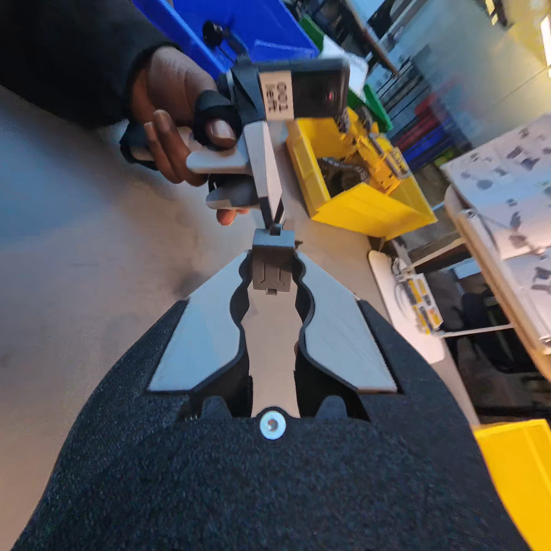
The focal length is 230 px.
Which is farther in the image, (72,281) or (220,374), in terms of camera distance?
(72,281)

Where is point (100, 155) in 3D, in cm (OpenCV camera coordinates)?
(-16.4, -11.3, 21.7)

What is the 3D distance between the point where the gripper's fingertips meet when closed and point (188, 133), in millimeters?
130

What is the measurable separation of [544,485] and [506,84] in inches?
201.96

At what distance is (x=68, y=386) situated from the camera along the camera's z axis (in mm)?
144

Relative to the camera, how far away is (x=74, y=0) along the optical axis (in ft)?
0.555

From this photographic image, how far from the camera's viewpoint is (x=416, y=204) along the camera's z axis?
504 mm

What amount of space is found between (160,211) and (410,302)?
46.0 cm

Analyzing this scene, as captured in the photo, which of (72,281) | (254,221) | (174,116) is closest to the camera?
(72,281)

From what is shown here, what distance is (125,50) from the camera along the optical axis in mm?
178

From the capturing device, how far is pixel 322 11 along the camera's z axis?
8.986 ft

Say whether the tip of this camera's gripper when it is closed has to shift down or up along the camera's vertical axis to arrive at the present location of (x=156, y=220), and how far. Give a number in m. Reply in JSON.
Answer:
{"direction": "up", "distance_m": 0.039}

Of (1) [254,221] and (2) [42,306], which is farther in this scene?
(1) [254,221]

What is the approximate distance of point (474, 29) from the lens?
11.854ft

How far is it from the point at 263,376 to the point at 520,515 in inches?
17.94

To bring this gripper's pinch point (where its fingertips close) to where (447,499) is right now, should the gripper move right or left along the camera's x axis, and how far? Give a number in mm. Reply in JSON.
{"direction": "right", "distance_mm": 31}

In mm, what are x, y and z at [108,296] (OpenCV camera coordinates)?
(-127, 16, 176)

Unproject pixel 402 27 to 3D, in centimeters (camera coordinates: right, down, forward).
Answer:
(244.7, -477.5, 445.4)

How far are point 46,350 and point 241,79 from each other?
0.213 meters

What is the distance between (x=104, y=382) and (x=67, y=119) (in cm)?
26.8

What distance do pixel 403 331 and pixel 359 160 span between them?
312mm

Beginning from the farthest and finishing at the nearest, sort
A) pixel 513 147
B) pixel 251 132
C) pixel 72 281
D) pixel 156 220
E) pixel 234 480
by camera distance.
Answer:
pixel 513 147, pixel 156 220, pixel 72 281, pixel 251 132, pixel 234 480

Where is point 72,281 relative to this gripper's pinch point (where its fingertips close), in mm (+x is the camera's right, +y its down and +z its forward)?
(-146, 19, 14)

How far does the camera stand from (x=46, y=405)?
136 mm

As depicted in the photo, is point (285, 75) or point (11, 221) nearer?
point (11, 221)

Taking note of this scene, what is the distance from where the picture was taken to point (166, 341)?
0.076m

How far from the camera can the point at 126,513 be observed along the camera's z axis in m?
0.040
